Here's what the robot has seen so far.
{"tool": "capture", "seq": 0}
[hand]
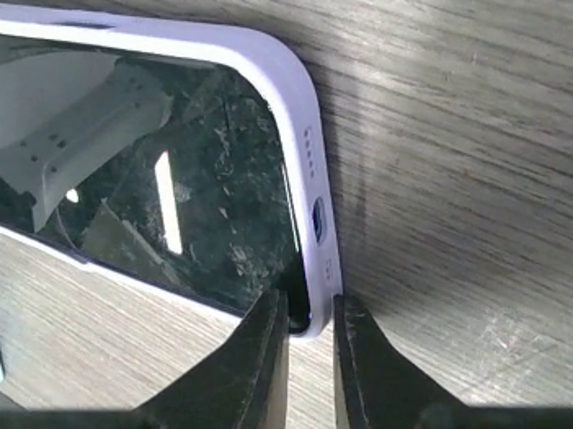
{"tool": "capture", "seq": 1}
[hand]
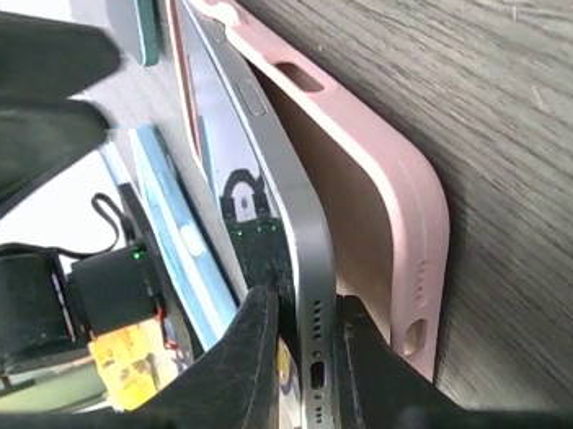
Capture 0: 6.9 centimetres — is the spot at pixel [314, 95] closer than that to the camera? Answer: no
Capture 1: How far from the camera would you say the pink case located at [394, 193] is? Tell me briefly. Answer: The pink case located at [394, 193] has a depth from the camera of 11.4 centimetres.
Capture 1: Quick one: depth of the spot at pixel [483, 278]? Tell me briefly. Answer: In camera coordinates, the spot at pixel [483, 278] has a depth of 11.6 centimetres.
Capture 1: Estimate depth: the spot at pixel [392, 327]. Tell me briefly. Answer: From the lens, the spot at pixel [392, 327] is about 12.7 centimetres away.
